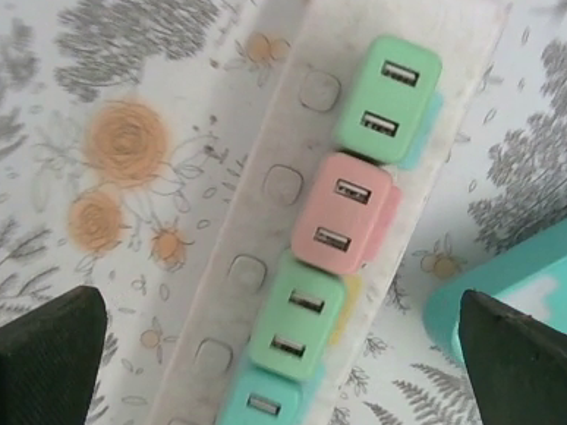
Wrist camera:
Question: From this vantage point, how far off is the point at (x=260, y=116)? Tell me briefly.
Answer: The point at (x=260, y=116) is at a depth of 0.273 metres.

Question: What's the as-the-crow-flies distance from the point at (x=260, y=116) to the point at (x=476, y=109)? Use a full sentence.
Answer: The actual distance between the point at (x=260, y=116) and the point at (x=476, y=109) is close to 0.101 metres.

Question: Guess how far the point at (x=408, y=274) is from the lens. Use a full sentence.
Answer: The range from the camera to the point at (x=408, y=274) is 0.279 metres.

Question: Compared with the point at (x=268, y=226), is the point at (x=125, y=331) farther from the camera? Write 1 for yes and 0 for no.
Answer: 1

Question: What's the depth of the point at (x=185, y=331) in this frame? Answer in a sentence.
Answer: The camera's distance to the point at (x=185, y=331) comes out to 0.256 metres.

